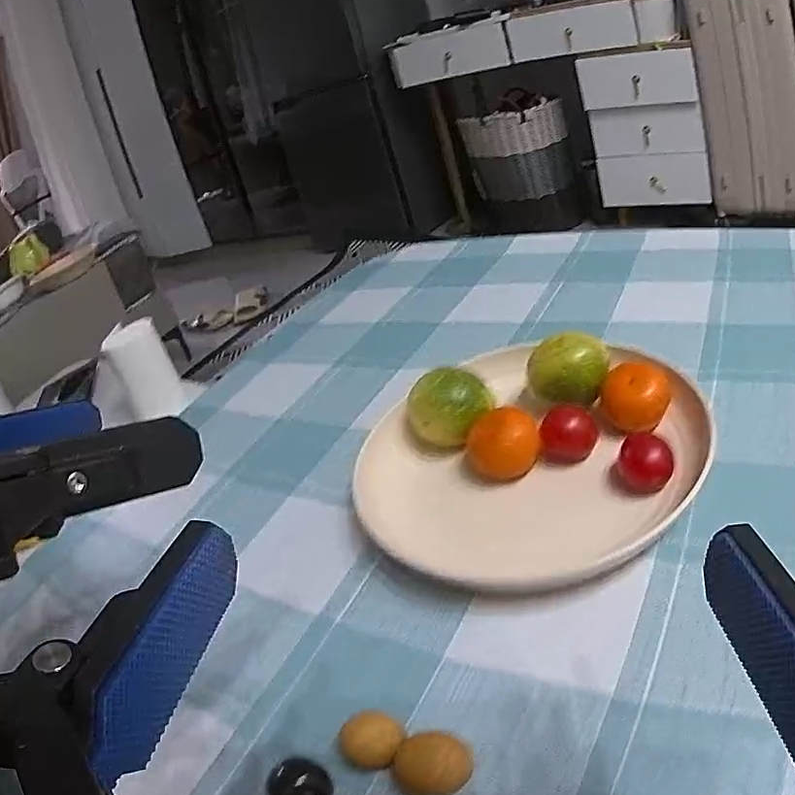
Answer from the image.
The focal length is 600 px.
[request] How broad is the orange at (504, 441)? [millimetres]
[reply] Maybe 40 millimetres.
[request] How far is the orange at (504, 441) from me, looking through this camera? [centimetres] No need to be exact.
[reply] I'd say 31 centimetres.
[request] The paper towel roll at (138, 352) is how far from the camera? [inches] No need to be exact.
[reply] Approximately 25 inches.
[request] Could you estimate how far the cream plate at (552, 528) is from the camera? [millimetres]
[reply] It's roughly 290 millimetres from the lens.
